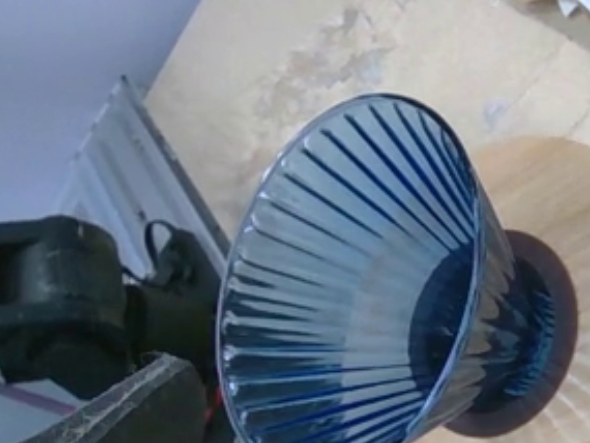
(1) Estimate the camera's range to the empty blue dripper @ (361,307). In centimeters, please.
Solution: 26
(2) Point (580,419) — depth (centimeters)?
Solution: 22
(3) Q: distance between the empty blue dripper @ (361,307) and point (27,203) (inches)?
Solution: 24
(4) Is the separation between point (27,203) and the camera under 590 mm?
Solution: No.
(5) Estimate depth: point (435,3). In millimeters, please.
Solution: 529
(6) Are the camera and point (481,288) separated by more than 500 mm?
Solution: No.
